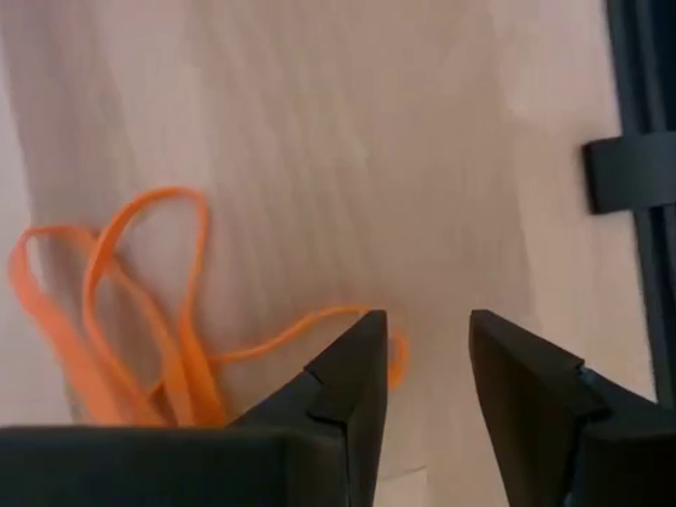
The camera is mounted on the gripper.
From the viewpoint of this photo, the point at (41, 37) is 0.127 m away.
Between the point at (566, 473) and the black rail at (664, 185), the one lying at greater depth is the black rail at (664, 185).
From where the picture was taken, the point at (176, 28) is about 0.131 m away.
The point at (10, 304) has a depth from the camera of 0.126 m.
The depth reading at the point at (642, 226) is 0.149 m.
